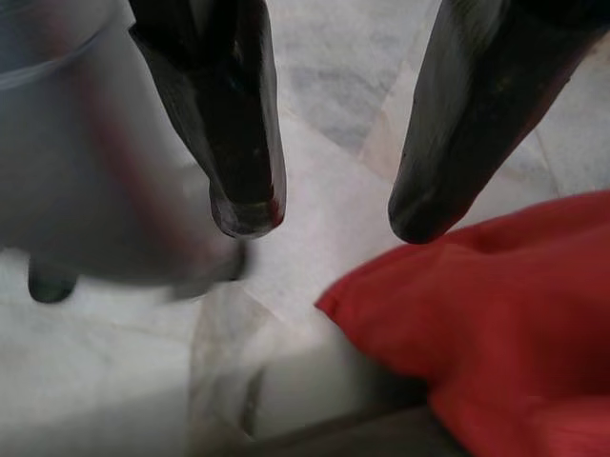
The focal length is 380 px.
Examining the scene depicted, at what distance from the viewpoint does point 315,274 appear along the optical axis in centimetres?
60.7

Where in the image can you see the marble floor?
[324,86]

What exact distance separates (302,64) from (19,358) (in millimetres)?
649

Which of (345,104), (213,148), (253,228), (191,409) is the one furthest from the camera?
(345,104)

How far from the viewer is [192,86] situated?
0.055m

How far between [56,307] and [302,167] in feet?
1.432

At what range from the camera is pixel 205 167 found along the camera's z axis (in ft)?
0.220

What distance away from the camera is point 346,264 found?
612 millimetres

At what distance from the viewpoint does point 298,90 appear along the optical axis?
2.159ft

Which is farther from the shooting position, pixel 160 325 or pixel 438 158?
pixel 160 325

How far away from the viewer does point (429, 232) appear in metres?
0.093

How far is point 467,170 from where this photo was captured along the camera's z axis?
68 millimetres

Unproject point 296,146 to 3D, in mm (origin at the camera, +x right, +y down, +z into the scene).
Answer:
(-18, -146, 637)

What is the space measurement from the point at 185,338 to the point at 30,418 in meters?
0.237

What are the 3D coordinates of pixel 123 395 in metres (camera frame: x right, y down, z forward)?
(-0.273, 0.242, 0.554)

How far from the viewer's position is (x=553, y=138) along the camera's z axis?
70.8cm

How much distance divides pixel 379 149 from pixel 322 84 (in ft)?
0.511

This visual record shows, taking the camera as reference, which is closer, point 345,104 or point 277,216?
point 277,216
